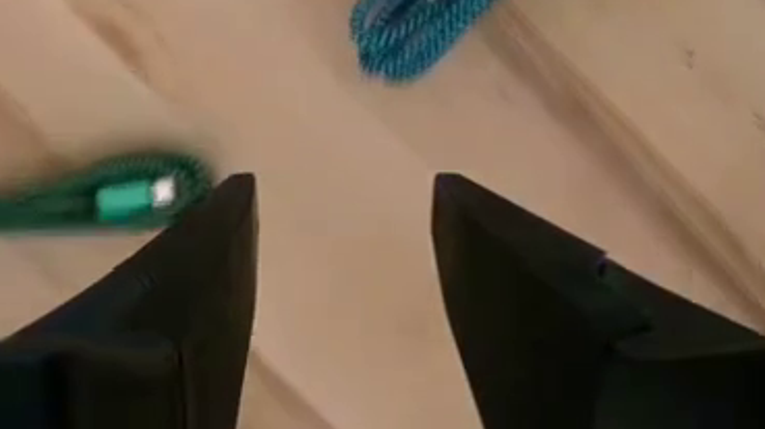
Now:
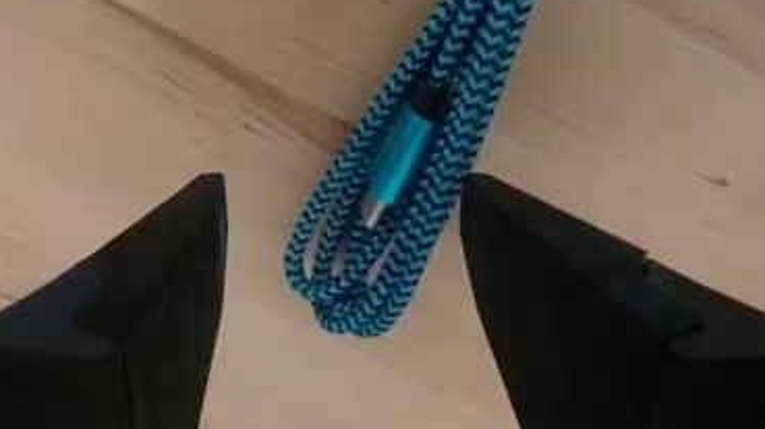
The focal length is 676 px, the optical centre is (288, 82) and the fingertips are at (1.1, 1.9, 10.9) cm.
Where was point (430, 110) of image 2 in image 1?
out of view
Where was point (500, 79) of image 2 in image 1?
out of view
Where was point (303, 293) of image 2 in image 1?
[357, 41]
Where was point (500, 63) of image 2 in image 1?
out of view
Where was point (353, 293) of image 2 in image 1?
[399, 47]
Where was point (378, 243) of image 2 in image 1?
[430, 12]
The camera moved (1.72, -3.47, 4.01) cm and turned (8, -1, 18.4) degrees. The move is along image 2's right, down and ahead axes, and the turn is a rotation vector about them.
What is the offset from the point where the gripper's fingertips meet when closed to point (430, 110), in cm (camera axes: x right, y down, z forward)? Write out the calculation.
Same point in image 1: out of view, so can't triangulate
Depth by eye ≈ 11.7 cm
Right of the camera = (x - centre x) * depth / focal length = (430 - 288) * 11.7 / 676 = 2.5 cm
Down from the camera = (y - centre y) * depth / focal length = (110 - 82) * 11.7 / 676 = 0.5 cm
Offset = (right, down, depth) - fingertips = (2.5, 0.5, 11.7) - (1.1, 1.9, 10.9) = (1.4, -1.4, 0.8) cm
Would the fingertips close on that exact spot? maybe
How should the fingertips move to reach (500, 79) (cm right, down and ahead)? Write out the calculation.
Same point in image 1: out of view, so can't triangulate
Depth by eye ≈ 11.4 cm
Right of the camera = (x - centre x) * depth / focal length = (500 - 288) * 11.4 / 676 = 3.6 cm
Down from the camera = (y - centre y) * depth / focal length = (79 - 82) * 11.4 / 676 = -0.1 cm
Offset = (right, down, depth) - fingertips = (3.6, -0.1, 11.4) - (1.1, 1.9, 10.9) = (2.5, -2.0, 0.5) cm
Would the fingertips close on that exact spot? maybe
